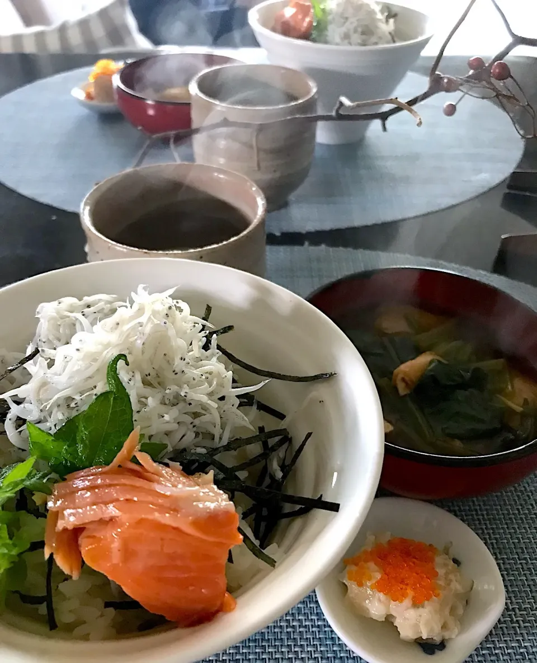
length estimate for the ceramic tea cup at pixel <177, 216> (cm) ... 10
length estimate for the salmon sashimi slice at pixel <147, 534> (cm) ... 8
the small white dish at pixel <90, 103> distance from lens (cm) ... 68
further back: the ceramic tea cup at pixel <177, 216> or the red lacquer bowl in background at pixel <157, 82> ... red lacquer bowl in background
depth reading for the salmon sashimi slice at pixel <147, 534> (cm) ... 35
